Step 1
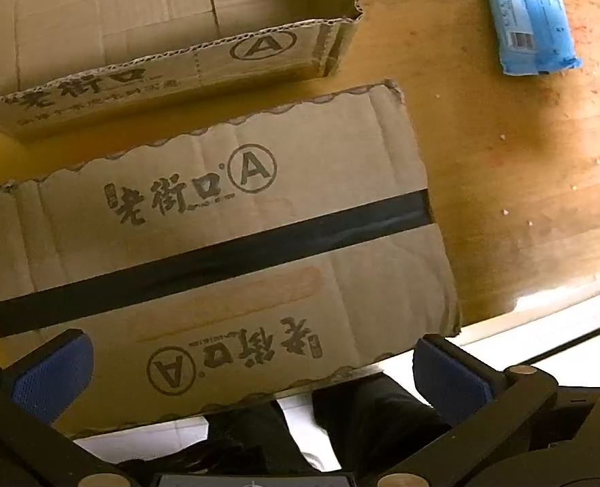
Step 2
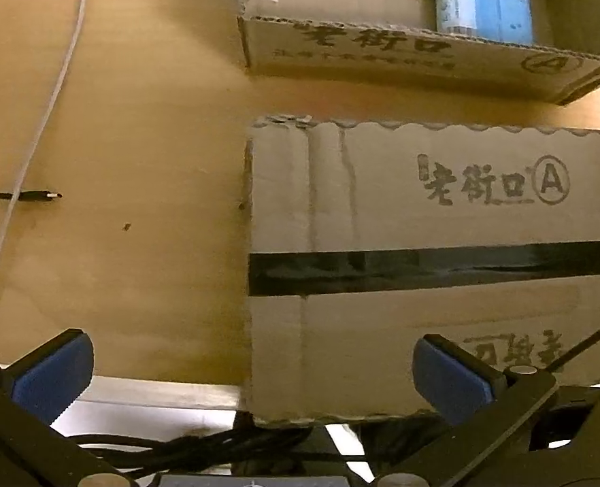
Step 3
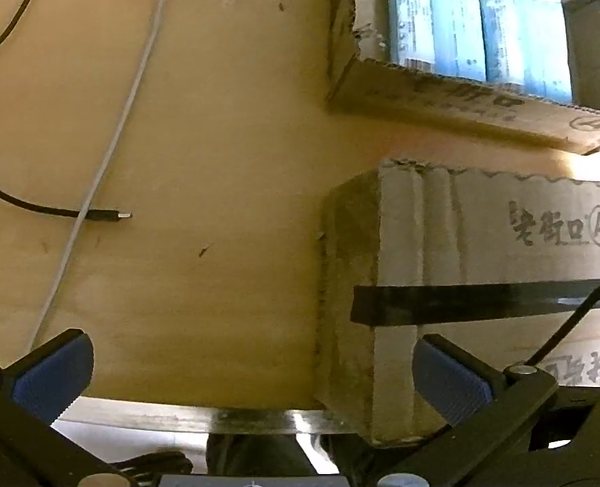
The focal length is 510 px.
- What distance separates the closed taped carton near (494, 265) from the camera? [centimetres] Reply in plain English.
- The closed taped carton near (494, 265) is at a depth of 23.9 centimetres.
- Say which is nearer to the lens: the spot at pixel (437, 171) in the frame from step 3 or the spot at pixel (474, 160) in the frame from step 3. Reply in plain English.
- Comparing the spot at pixel (437, 171) in the frame from step 3 and the spot at pixel (474, 160) in the frame from step 3, the smaller distance from the camera belongs to the spot at pixel (437, 171) in the frame from step 3.
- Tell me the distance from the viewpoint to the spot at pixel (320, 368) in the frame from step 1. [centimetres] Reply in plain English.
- The camera's distance to the spot at pixel (320, 368) in the frame from step 1 comes out to 23.7 centimetres.
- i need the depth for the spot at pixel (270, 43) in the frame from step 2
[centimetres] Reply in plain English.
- The spot at pixel (270, 43) in the frame from step 2 has a depth from the camera of 25.1 centimetres.
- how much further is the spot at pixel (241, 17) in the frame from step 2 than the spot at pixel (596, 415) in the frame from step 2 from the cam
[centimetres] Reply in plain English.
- Compared with the spot at pixel (596, 415) in the frame from step 2, the spot at pixel (241, 17) in the frame from step 2 is farther from the lens by 15.1 centimetres.
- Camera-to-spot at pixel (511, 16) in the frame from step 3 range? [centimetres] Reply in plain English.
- The image puts the spot at pixel (511, 16) in the frame from step 3 at a depth of 32.5 centimetres.
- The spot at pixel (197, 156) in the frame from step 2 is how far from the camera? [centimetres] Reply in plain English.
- The estimated depth of the spot at pixel (197, 156) in the frame from step 2 from the camera is 29.6 centimetres.
